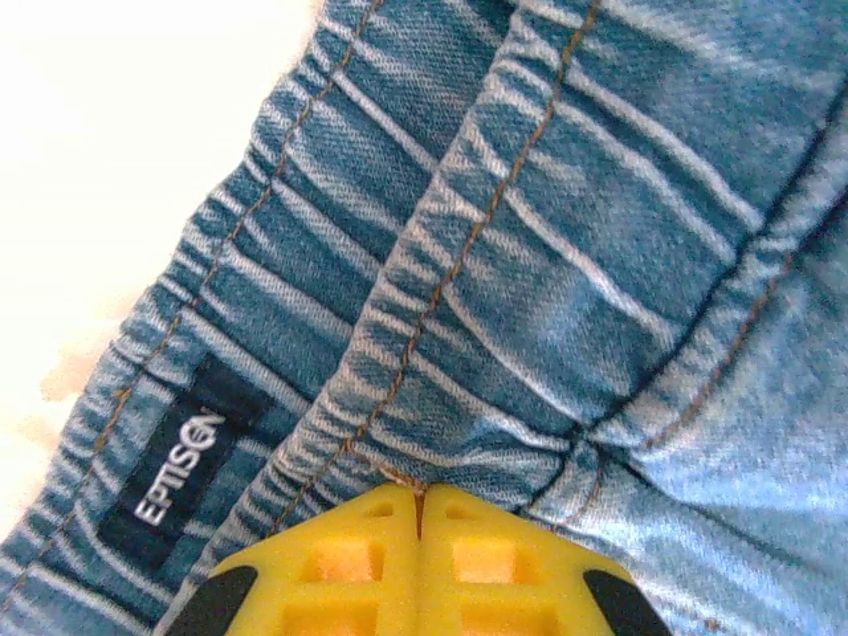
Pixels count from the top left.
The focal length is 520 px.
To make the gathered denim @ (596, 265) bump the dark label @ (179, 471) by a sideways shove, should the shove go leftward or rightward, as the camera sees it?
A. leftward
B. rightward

A

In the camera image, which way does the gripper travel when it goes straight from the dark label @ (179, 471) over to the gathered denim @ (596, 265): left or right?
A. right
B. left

A

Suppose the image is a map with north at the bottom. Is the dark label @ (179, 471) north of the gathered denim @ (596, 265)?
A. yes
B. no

A

